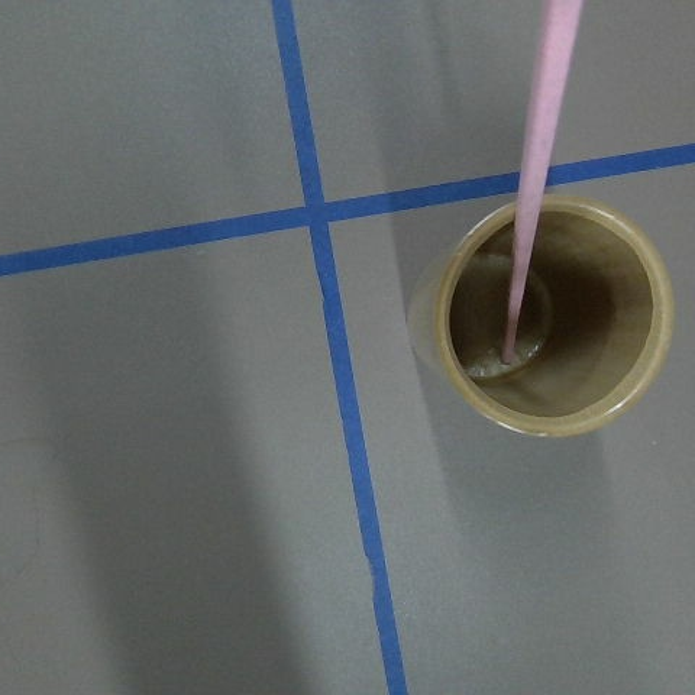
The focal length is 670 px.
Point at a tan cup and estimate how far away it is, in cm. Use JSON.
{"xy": [598, 304], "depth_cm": 28.3}
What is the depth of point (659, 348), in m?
0.226
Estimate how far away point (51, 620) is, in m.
0.350
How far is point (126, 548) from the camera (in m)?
0.350
